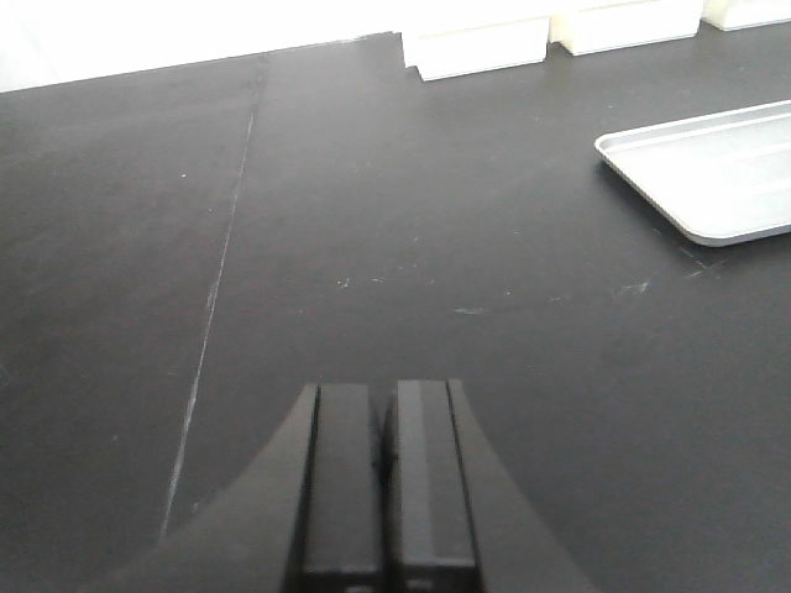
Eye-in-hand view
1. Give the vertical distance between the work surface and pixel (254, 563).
About 154 millimeters
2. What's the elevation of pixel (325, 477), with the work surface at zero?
About 142 millimeters
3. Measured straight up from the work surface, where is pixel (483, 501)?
About 143 millimeters
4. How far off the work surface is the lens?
About 218 millimeters
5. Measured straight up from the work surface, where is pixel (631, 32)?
About 17 millimeters
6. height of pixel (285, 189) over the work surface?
About 0 millimeters
